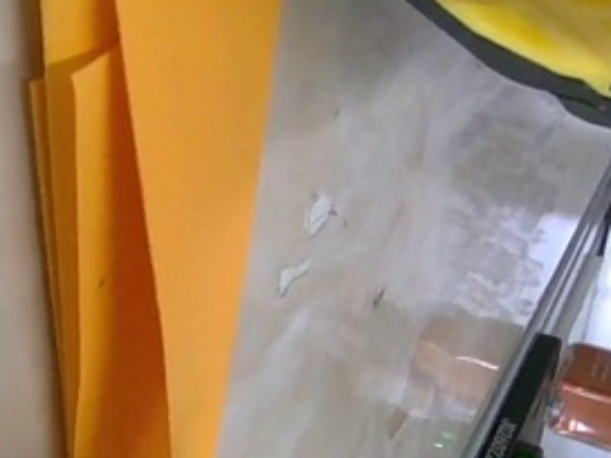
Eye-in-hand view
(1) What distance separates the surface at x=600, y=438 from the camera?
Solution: 0.521 m
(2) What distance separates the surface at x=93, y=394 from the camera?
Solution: 0.082 m
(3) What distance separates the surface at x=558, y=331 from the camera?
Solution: 0.502 m
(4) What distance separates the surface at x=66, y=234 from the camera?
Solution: 0.072 m
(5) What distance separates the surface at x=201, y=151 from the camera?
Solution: 0.087 m
